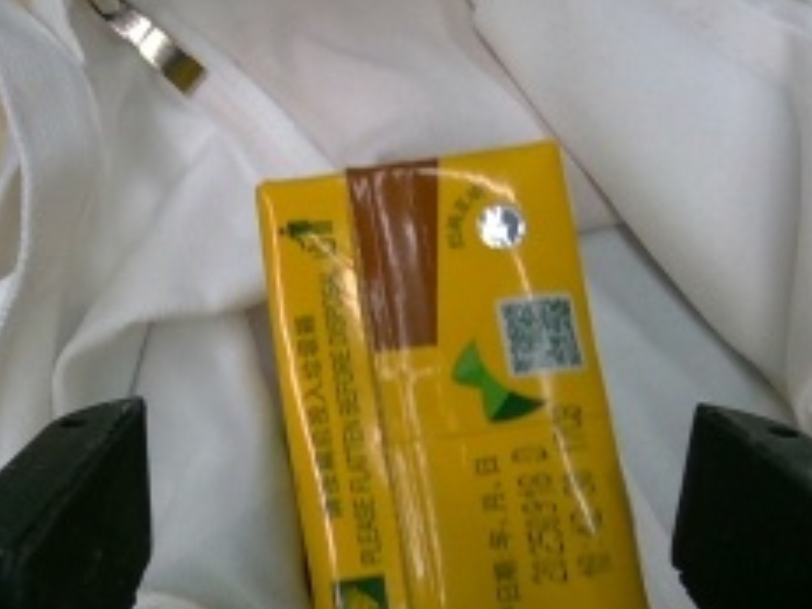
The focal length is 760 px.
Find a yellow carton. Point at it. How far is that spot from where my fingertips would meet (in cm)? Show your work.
Where the fingertips would meet: at (399, 432), depth: about 11.2 cm
Yellow carton: at (467, 516), depth: about 8.9 cm
Ahead = object depth - fingertip depth = 8.9 - 11.2 = -2.3 cm
Right of the fingertips: about 0.6 cm
Down from the fingertips: about 0.8 cm
Distance = sqrt(ahead^2 + right^2 + down^2) = sqrt((-2.3)^2 + 0.6^2 + 0.8^2) = 2.5 cm
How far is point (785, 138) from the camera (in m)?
0.18
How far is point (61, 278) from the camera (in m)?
0.16
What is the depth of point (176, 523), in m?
0.17
